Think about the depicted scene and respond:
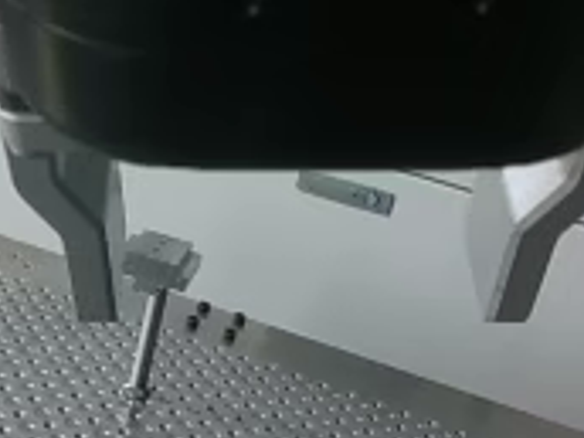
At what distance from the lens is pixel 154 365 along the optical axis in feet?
2.298

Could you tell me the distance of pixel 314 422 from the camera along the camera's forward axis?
27.04 inches

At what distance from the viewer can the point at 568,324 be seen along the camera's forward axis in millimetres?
1218

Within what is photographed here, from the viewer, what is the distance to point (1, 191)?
4.401ft

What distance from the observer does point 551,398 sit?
1.250 meters

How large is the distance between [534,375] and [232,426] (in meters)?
0.678

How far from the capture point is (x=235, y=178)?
4.112 feet

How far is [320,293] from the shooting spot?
1.276 metres

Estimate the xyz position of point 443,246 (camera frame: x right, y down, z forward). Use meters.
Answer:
(0.177, 0.032, 1.223)

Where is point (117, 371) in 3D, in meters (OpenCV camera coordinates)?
(-0.116, 0.102, 0.678)

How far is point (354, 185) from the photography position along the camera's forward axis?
1224 mm

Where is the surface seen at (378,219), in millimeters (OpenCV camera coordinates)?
(102, 0, 1230)

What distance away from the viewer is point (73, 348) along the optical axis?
690 millimetres

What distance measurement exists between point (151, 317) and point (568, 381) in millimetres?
743
